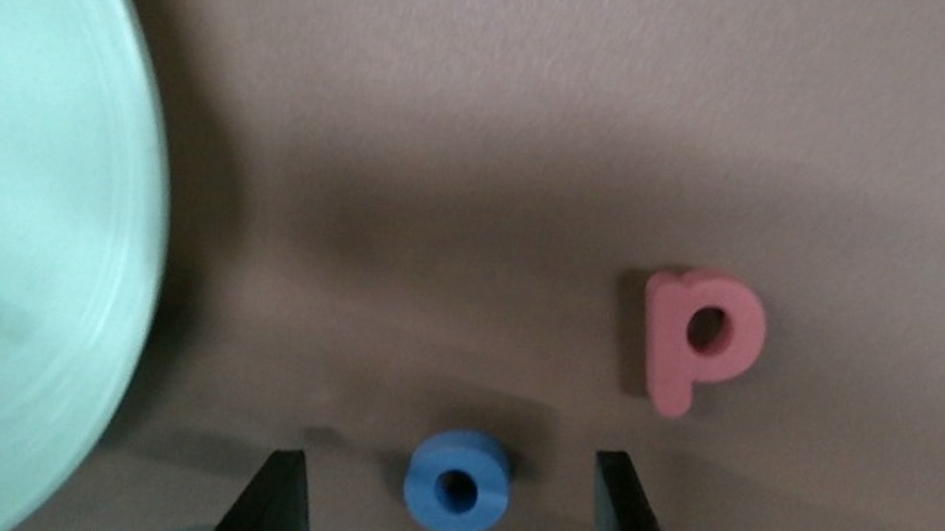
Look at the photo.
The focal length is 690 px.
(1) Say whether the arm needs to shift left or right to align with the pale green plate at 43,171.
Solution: Left
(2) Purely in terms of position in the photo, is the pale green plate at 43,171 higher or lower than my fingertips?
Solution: Higher
